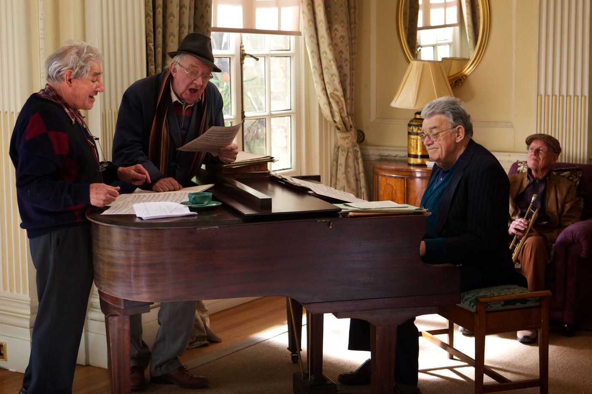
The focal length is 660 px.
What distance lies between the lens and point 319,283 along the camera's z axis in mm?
2172

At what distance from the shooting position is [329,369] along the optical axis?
3.41 m

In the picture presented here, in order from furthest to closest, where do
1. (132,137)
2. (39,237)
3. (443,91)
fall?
(443,91)
(132,137)
(39,237)

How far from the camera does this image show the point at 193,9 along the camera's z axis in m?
3.79

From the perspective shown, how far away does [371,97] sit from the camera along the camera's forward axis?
18.4ft

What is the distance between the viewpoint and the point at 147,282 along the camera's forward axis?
6.86 feet

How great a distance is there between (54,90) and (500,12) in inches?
140

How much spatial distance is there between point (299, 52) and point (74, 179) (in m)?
2.93

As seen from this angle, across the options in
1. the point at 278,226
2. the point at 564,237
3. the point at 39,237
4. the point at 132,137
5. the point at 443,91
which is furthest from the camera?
the point at 443,91

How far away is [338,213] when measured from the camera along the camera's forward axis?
2182 mm

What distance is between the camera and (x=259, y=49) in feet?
15.5

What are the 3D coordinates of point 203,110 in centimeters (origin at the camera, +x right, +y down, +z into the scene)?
(-44, -41, 316)

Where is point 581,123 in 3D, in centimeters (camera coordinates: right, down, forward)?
(196, -50, 454)

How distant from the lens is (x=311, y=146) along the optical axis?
529cm

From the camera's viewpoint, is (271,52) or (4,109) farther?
(271,52)

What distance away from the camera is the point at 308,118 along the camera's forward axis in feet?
17.2

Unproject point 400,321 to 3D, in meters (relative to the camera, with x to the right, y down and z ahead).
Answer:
(0.36, 0.43, 2.27)

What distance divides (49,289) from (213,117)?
1.18 metres

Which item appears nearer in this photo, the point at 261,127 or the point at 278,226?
the point at 278,226

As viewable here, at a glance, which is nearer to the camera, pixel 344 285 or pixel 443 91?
pixel 344 285

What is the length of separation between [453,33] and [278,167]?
172 centimetres

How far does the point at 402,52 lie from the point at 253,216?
3.64 meters

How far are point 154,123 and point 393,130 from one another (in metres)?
2.92
